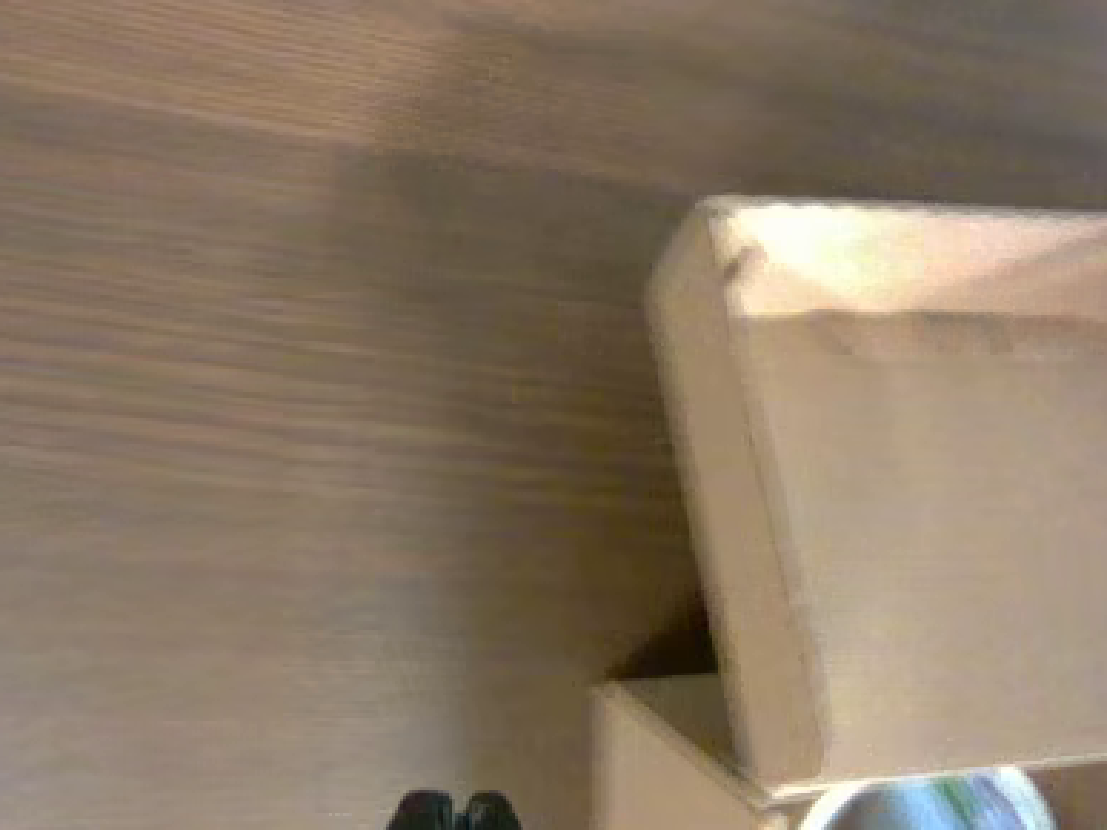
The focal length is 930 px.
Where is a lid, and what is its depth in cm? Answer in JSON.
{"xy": [1028, 413], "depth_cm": 26.6}
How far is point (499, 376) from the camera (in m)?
0.292
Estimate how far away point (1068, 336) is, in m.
0.280
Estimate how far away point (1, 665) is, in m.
0.268
